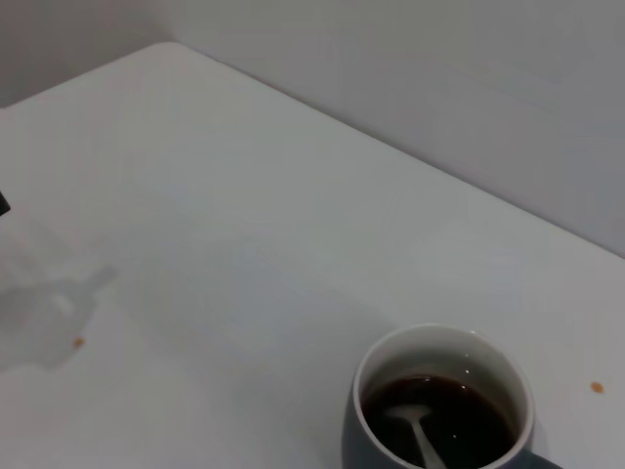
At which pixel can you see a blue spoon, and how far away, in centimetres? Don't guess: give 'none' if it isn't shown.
none
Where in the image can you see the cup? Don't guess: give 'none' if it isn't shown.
column 441, row 411
